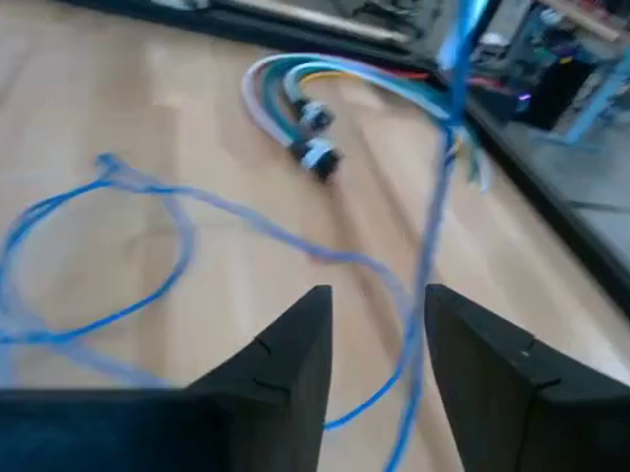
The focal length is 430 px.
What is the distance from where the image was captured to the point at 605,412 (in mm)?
43

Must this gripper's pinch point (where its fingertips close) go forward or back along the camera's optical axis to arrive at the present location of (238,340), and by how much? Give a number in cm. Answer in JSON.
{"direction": "forward", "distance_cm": 9.0}

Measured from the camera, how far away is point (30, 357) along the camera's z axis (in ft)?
0.554

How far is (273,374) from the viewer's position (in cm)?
6.2

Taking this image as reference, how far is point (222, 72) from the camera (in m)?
0.390

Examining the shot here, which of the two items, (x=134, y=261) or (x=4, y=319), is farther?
(x=134, y=261)

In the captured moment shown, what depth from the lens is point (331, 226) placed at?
0.906 ft

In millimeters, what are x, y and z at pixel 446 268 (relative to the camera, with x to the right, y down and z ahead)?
(89, 21, 278)

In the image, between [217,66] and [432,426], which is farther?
[217,66]

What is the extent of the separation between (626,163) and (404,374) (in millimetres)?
3544

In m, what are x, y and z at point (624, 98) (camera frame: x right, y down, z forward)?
(2.273, -1.008, 2.935)

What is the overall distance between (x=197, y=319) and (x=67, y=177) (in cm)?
11.8

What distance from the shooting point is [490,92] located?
1941 mm

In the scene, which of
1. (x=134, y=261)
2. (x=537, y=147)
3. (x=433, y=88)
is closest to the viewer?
(x=134, y=261)

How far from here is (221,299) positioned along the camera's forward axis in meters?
0.212

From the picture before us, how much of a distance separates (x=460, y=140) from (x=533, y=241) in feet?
0.452

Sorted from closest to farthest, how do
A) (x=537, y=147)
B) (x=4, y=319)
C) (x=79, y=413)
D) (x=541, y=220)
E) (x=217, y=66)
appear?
(x=79, y=413) < (x=4, y=319) < (x=541, y=220) < (x=217, y=66) < (x=537, y=147)

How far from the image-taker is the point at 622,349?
0.879ft

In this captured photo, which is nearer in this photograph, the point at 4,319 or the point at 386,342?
the point at 4,319

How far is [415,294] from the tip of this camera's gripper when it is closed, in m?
0.151

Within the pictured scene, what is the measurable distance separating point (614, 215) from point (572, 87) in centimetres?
102.5

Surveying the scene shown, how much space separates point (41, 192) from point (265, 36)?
12.35 inches

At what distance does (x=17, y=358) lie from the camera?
0.167 meters

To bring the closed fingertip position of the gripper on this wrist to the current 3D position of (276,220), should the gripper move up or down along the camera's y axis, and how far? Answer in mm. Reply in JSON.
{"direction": "up", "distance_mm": 27}

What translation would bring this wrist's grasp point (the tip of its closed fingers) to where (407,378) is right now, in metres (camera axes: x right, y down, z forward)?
(0.029, 0.053, 0.099)

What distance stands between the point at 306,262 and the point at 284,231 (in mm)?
27

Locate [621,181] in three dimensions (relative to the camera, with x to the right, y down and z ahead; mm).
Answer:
(2001, -355, 2615)
